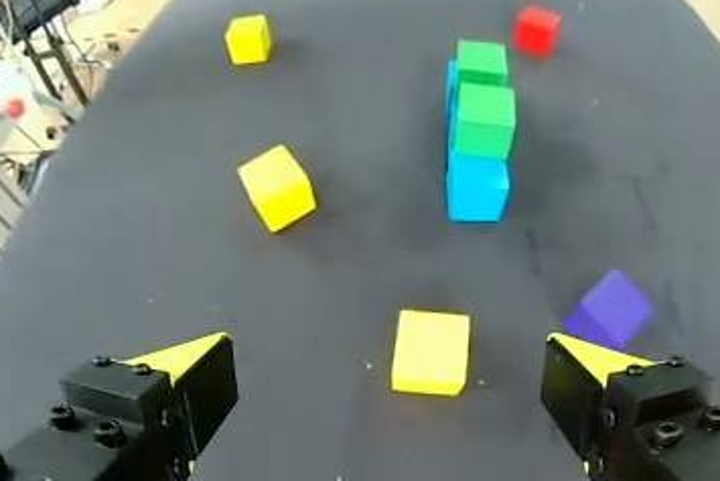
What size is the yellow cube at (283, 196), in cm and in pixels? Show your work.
Real size ~ 4.3 cm
Edges: (260, 155), (297, 220)
Apparent size = sqrt((297 - 260)**2 + (220 - 155)**2) = 75 px
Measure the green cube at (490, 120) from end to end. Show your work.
Real size ~ 3.0 cm
Edges: (456, 116), (514, 124)
Apparent size = sqrt((514 - 456)**2 + (124 - 116)**2) = 59 px
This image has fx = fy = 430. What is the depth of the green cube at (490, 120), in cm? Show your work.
Depth = focal length * real size / apparent size = 430 * 3.0 / 59 = 21.9 cm
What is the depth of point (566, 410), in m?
0.086
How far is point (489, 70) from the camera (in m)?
0.238
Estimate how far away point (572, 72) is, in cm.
33.6
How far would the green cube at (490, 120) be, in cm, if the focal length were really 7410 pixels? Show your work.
Depth = focal length * real size / apparent size = 7410 * 3.0 / 59 = 376.8 cm
